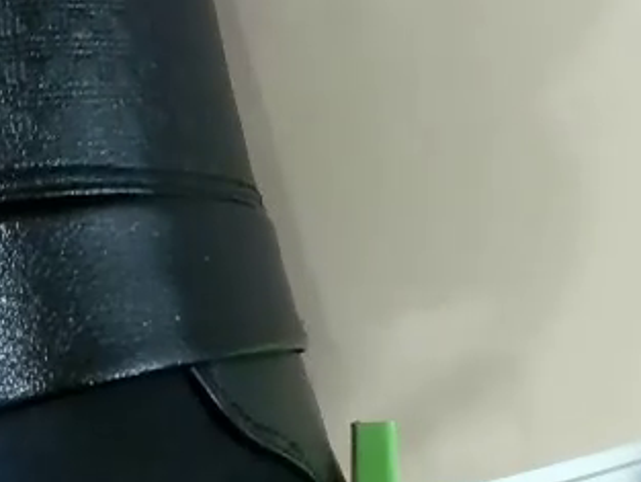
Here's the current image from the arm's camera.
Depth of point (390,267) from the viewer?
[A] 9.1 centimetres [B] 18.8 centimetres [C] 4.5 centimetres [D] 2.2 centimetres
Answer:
B
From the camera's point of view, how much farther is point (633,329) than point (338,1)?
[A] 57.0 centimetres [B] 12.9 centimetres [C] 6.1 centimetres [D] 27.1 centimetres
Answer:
C
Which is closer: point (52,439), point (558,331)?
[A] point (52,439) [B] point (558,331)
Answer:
A
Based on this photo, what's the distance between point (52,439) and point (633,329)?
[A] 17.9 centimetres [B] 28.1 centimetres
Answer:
A
